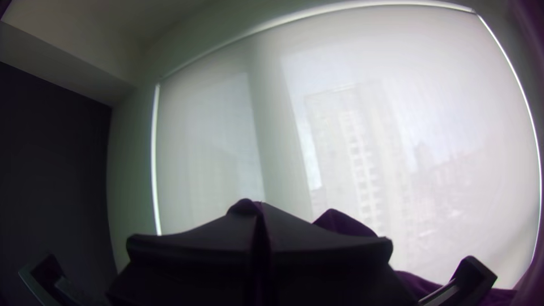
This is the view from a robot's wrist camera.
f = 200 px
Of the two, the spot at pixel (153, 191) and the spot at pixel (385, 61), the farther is the spot at pixel (153, 191).
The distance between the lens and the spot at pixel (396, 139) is 19.0 inches.
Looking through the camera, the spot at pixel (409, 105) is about 18.6 inches away.
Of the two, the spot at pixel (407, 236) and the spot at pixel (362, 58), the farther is the spot at pixel (362, 58).
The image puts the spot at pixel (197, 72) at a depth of 31.9 inches.
